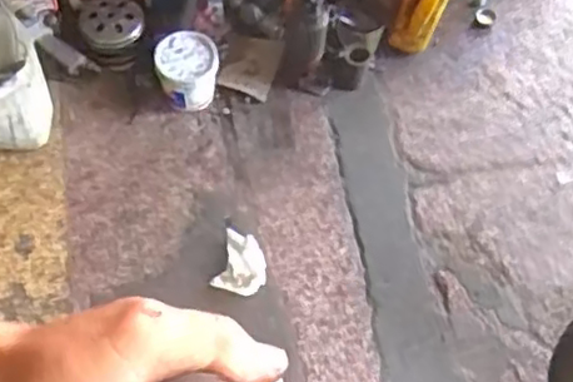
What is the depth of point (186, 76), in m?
1.472
